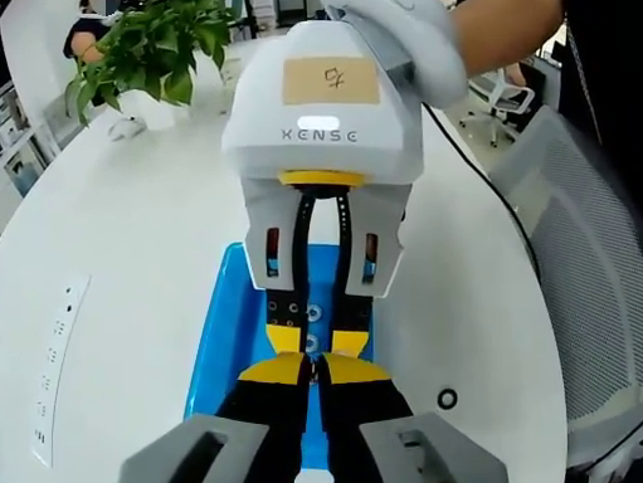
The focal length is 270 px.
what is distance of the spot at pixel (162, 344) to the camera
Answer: The spot at pixel (162, 344) sits about 8.4 inches away.
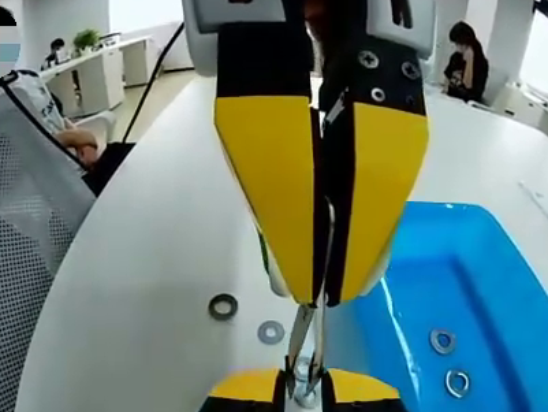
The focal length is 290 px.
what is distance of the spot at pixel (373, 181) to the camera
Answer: The spot at pixel (373, 181) sits about 2.6 inches away.
